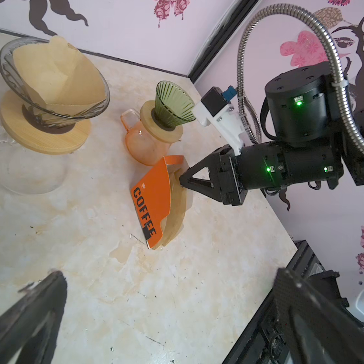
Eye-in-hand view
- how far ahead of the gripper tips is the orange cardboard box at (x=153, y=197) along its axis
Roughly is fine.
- Looks like 0.25 metres.
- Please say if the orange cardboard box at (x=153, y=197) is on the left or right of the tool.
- Left for the orange cardboard box at (x=153, y=197).
